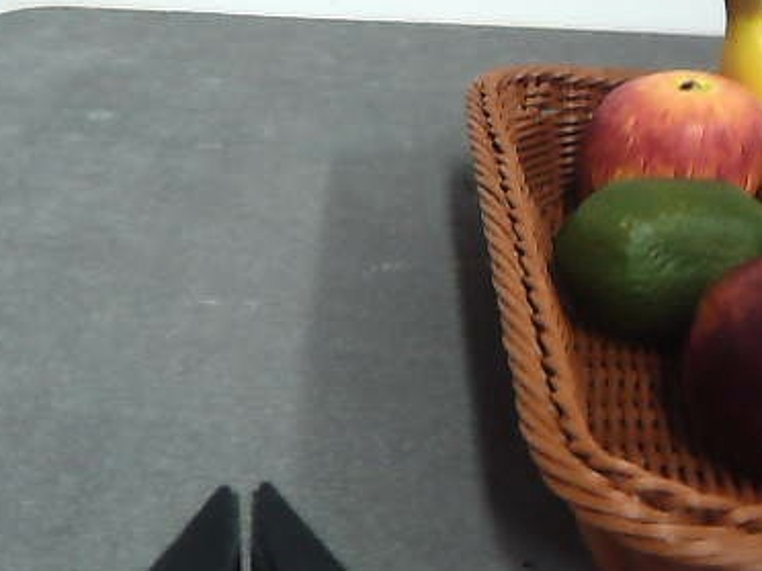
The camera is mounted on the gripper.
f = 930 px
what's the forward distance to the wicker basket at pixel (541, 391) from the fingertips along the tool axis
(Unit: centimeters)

11

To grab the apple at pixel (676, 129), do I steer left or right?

right

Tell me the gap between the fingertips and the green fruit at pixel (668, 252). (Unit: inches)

9

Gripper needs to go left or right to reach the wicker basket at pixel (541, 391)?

right

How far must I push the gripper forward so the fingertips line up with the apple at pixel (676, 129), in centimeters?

25

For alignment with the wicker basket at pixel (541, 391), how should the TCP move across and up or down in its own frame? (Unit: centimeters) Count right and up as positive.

7, -4

